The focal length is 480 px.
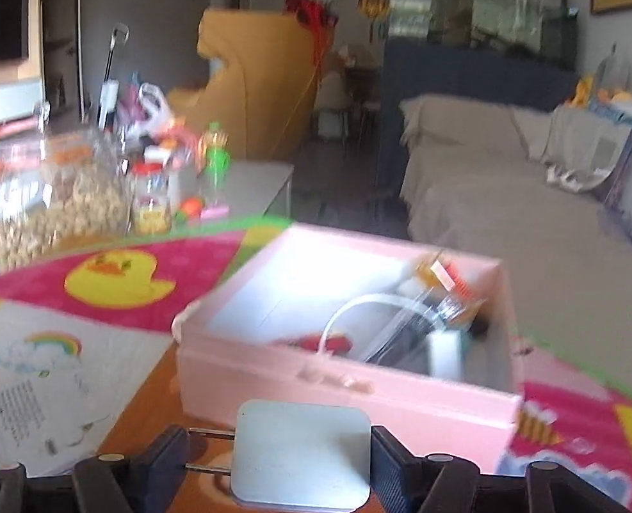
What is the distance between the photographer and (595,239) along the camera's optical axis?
3.184ft

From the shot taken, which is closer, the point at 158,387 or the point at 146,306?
the point at 158,387

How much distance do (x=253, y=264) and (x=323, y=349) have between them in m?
0.085

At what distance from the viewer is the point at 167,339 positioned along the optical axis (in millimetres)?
375

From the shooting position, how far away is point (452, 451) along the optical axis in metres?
0.239

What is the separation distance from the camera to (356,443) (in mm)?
121

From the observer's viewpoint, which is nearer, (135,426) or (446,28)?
(135,426)

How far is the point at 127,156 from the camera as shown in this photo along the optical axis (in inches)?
42.83

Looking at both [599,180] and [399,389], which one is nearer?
[399,389]

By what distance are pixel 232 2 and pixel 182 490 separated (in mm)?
5964

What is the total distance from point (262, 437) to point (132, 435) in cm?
18.7

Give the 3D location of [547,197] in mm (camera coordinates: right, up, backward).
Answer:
(649, 180, -1223)

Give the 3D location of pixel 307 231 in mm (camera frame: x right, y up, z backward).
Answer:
(-7, 22, -431)

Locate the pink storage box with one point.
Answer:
(332, 396)

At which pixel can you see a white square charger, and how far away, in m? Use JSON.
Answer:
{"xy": [300, 457], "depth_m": 0.119}

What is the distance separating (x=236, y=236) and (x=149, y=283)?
140 millimetres

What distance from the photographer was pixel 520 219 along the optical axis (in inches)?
41.56

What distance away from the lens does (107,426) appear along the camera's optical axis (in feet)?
0.899

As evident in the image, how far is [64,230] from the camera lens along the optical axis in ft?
2.200
